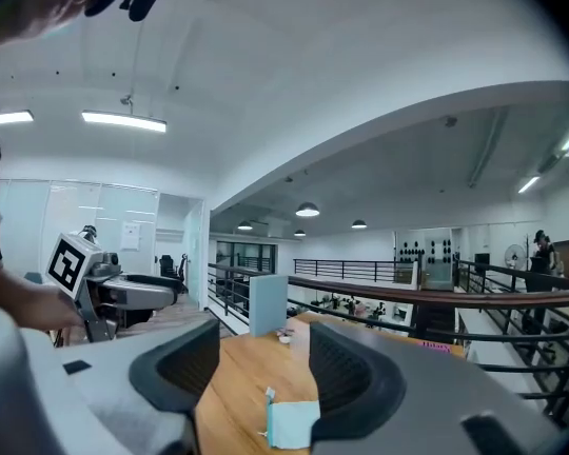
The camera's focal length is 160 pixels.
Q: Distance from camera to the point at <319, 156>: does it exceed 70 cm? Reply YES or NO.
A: YES.
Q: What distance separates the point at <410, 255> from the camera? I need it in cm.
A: 583.6 cm from the camera.
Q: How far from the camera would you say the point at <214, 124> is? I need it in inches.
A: Looks like 102.5 in.
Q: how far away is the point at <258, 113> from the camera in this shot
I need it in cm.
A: Roughly 219.6 cm from the viewpoint.
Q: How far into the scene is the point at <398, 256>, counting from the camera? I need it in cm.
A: I'd estimate 611.6 cm.
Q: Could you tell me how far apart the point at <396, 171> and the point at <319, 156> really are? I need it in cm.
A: That's roughly 360.2 cm.
